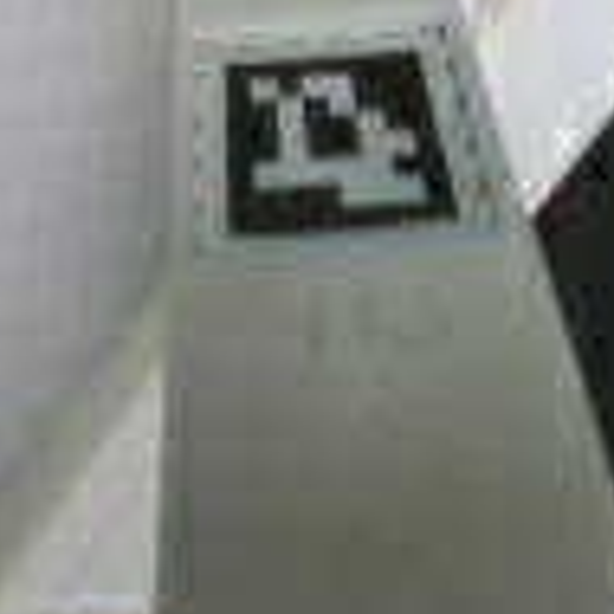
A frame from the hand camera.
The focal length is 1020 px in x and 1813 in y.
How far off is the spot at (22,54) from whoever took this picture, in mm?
184 mm.
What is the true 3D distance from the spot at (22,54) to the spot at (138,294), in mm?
33 mm.
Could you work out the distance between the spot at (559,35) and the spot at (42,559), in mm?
101 mm.
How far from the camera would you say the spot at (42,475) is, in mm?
194 mm.
